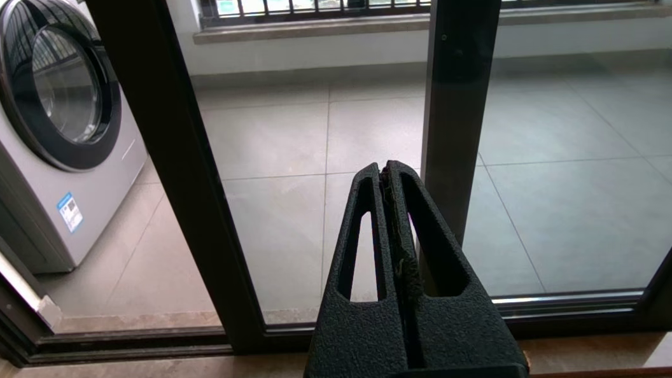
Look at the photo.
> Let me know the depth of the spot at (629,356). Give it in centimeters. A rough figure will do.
93 cm
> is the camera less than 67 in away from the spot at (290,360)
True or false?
true
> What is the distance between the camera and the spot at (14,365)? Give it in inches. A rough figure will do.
37 in
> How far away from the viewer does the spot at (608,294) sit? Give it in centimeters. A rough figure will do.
97 cm
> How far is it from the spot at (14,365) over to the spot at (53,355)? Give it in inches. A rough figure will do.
3 in
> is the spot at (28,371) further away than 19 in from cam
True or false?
true
